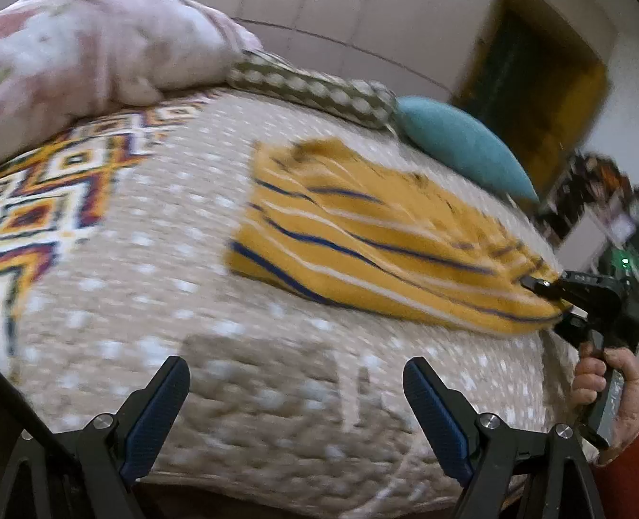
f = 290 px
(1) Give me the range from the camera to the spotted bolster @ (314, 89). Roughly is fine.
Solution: 59 cm.
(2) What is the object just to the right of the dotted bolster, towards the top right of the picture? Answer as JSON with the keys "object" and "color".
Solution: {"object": "pillow", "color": "teal"}
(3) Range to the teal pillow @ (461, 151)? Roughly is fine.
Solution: 60 cm.
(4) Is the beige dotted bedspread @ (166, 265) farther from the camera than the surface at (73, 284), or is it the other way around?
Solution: The beige dotted bedspread @ (166, 265).
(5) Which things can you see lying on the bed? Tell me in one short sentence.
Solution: There is a yellow striped cloth, a teal pillow, a dotted olive bolster, a pink and white floral item and a colourful geometric-patterned cloth.
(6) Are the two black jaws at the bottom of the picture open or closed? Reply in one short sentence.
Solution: The jaws are open, with a wide gap between them.
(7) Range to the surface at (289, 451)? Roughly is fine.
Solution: 13 cm.
